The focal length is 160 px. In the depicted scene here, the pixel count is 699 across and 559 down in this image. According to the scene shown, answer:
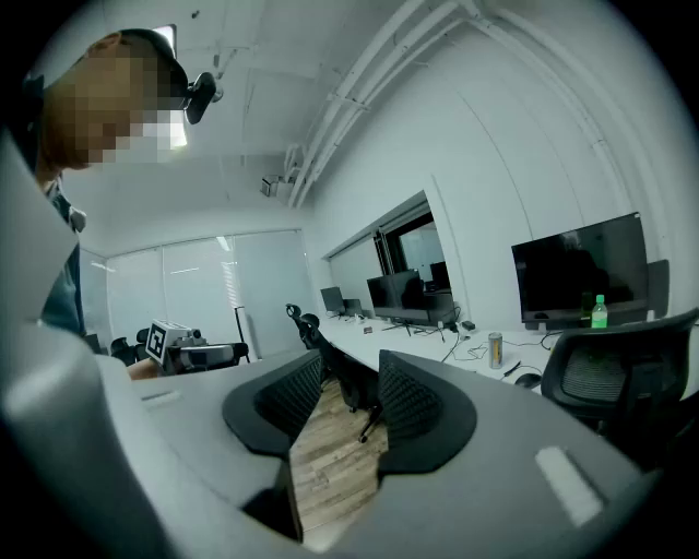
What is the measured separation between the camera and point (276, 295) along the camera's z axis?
2.541 meters

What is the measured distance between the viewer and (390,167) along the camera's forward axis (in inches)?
52.39

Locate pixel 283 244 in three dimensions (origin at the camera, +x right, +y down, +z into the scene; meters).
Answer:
(-1.124, -0.525, 2.689)

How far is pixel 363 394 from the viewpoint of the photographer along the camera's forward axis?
99.8 cm

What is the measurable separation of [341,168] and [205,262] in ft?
8.138

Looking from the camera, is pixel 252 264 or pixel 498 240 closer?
pixel 498 240

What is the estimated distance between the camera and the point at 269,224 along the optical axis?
8.586 ft

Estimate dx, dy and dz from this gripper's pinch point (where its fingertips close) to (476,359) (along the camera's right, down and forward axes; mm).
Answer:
(598, 342, 494)

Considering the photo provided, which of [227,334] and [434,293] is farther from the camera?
[227,334]

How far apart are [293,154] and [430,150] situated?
1.881 metres

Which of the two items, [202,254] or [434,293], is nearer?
[434,293]

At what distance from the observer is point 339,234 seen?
7.513 feet

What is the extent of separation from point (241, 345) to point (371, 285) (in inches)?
52.83

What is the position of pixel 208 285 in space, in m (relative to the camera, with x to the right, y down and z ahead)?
(-2.179, 0.169, 2.091)

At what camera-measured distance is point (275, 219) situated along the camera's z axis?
2.676 meters

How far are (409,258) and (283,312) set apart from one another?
2.078m

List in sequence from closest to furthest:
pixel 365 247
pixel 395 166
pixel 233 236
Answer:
1. pixel 395 166
2. pixel 365 247
3. pixel 233 236

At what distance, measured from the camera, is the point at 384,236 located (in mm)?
1795

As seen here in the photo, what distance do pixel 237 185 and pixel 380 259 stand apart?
281.4 cm

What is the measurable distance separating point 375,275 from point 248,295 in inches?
76.85

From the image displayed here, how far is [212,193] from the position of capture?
221.7cm

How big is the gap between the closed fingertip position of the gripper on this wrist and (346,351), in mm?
1169

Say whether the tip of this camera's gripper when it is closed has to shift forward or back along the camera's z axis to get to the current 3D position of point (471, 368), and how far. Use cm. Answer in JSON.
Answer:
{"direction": "forward", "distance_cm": 45.7}

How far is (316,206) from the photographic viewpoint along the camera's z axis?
112.39 inches

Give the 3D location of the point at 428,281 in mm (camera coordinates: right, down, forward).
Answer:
(756, 62, 1473)

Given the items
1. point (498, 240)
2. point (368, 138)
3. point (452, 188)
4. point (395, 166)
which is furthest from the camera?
point (368, 138)

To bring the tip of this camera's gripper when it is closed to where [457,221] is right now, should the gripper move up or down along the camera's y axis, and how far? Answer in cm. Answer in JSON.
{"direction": "up", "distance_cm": 40.9}
